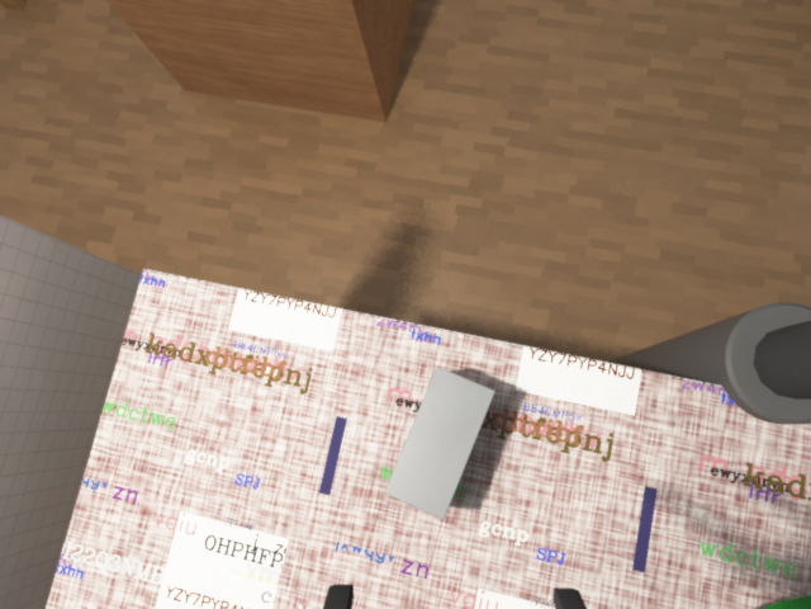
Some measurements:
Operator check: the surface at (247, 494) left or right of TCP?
left
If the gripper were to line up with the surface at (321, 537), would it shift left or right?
left
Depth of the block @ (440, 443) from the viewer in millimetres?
about 417 millimeters
